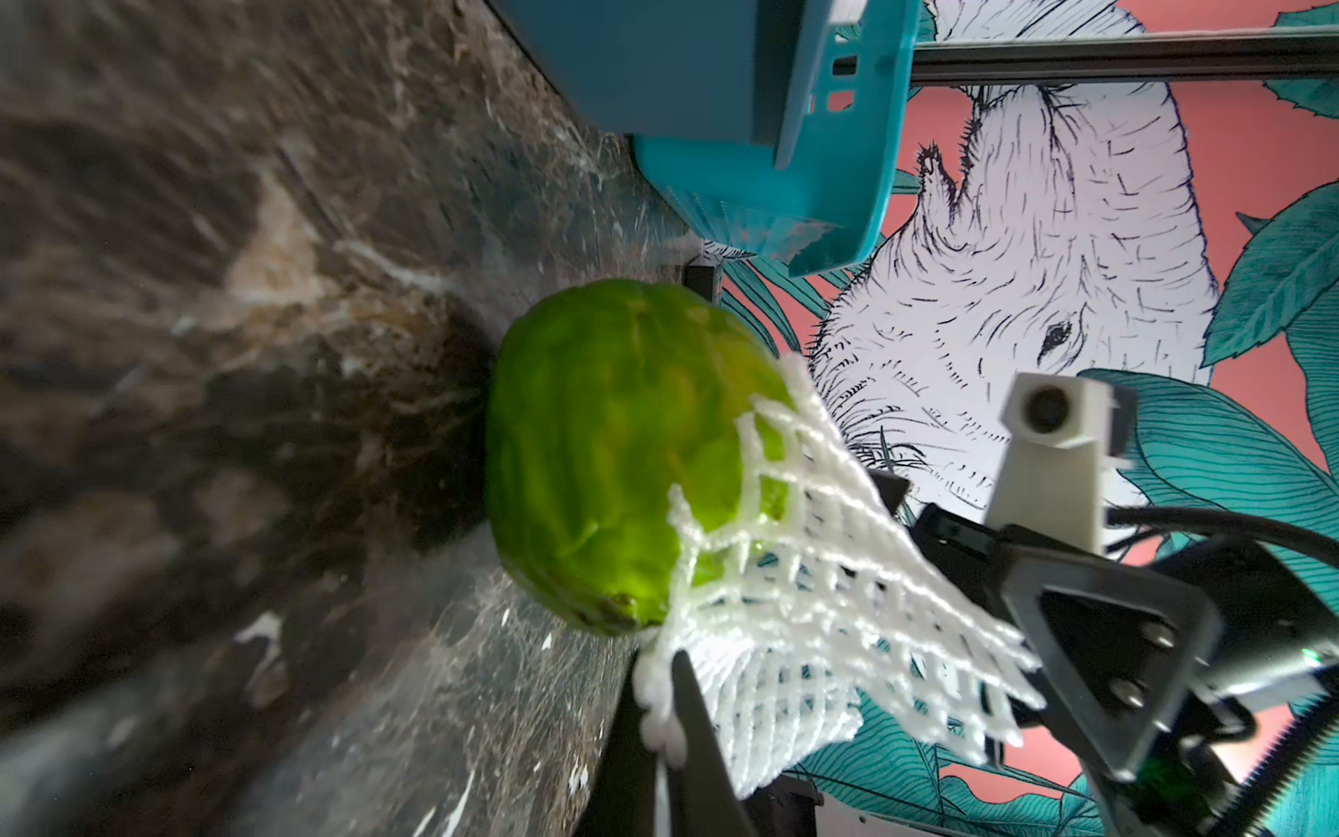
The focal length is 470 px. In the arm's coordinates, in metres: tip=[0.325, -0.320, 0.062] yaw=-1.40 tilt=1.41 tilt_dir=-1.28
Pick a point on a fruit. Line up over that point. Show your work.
Fruit: at (630, 376)
Where the gripper would land: (447, 642)
Offset right in the picture ~ 0.009 m
Offset up in the picture ~ 0.055 m
Picture right, in the arm's axes = (cos(yaw), sin(yaw)) = (cos(-1.40), sin(-1.40)) = (0.170, -0.985)
Picture up, in the arm's axes = (-sin(yaw), cos(yaw)) = (0.985, 0.170)
Move = offset right * picture right + offset up * picture up = 0.009 * (0.170, -0.985) + 0.055 * (0.985, 0.170) = (0.056, 0.000) m
Target = tip + move = (0.325, -0.320) + (0.056, 0.000) = (0.381, -0.320) m
Length of the move = sqrt(0.056**2 + 0.000**2) = 0.056 m
Lined up to begin with (within 0.02 m)? 0.056 >= 0.02, so no
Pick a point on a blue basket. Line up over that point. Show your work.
Blue basket: at (792, 201)
Where the gripper would land: (447, 642)
Offset right in the picture ~ 0.146 m
Offset up in the picture ~ 0.087 m
Picture right, in the arm's axes = (cos(yaw), sin(yaw)) = (cos(-1.40), sin(-1.40)) = (0.170, -0.985)
Picture up, in the arm's axes = (-sin(yaw), cos(yaw)) = (0.985, 0.170)
Move = offset right * picture right + offset up * picture up = 0.146 * (0.170, -0.985) + 0.087 * (0.985, 0.170) = (0.111, -0.129) m
Target = tip + move = (0.325, -0.320) + (0.111, -0.129) = (0.436, -0.449) m
Length of the move = sqrt(0.111**2 + (-0.129)**2) = 0.170 m
Lined up to begin with (within 0.02 m)? 0.170 >= 0.02, so no
